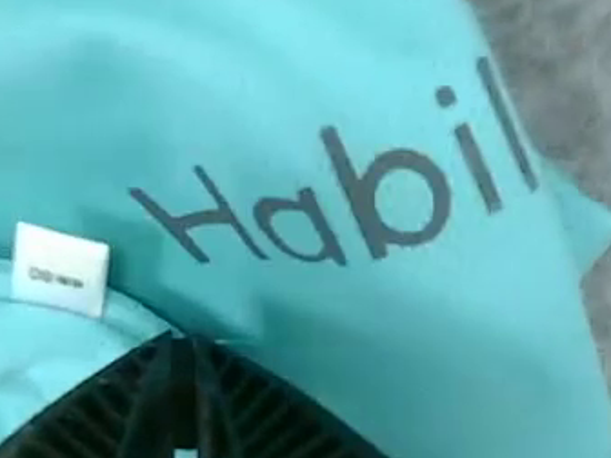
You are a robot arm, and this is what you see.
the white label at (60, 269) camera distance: 14 cm.
